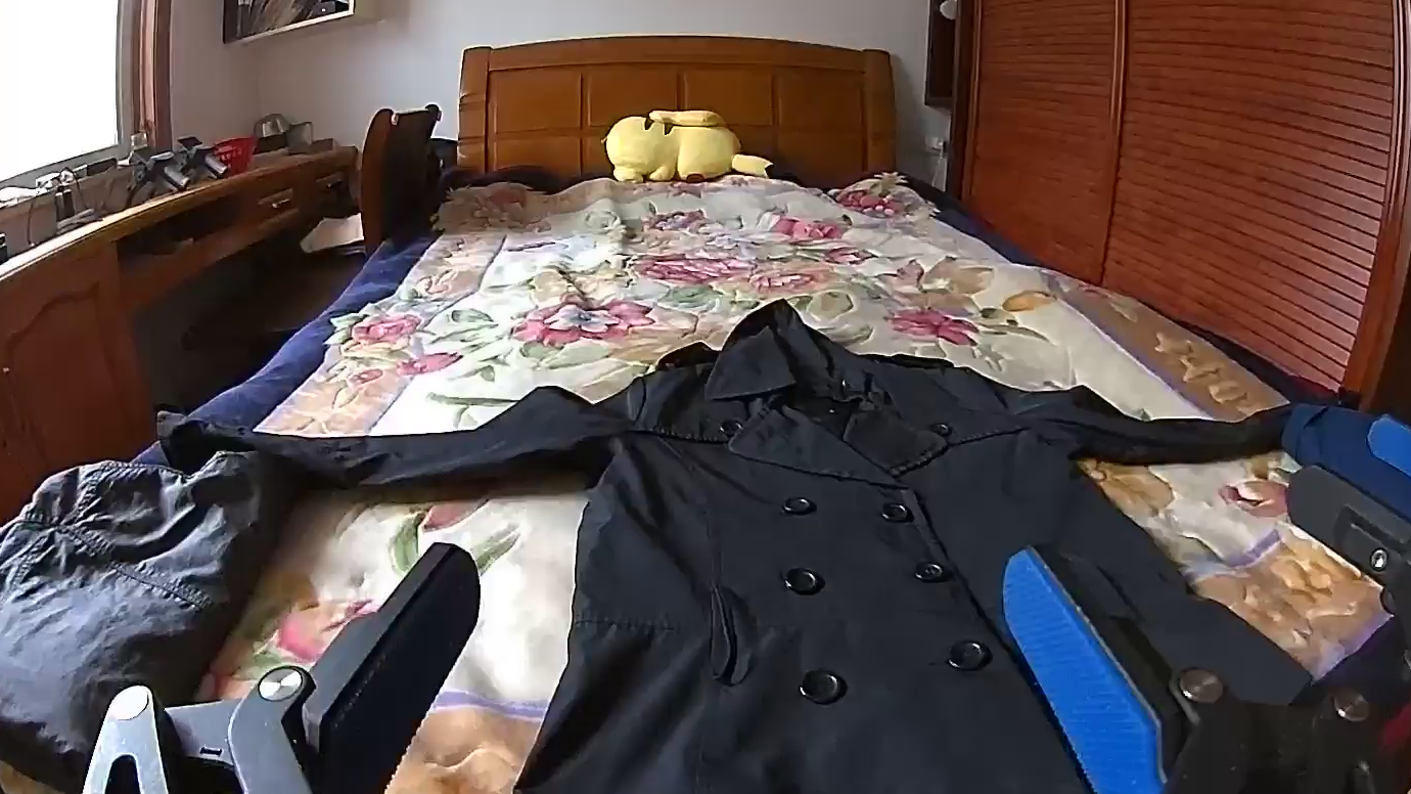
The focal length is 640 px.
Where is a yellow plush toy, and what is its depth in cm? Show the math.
Position in the image: (655, 147)
Edge pixels: (605, 146), (739, 146)
Size in the image = 739 - 605 = 134 px
Physical size ~ 36.7 cm
Depth = focal length * physical size / size in the image = 640 * 36.7 / 134 = 175.3 cm
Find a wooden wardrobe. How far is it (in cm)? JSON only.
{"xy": [1224, 105], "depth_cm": 74.8}
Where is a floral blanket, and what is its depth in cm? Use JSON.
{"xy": [582, 285], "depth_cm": 103.1}
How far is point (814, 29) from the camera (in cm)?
186.4
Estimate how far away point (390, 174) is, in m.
1.197
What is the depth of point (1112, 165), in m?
1.075
